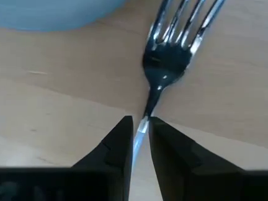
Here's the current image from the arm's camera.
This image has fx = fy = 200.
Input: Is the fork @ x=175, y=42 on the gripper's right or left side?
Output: Right for the fork @ x=175, y=42.
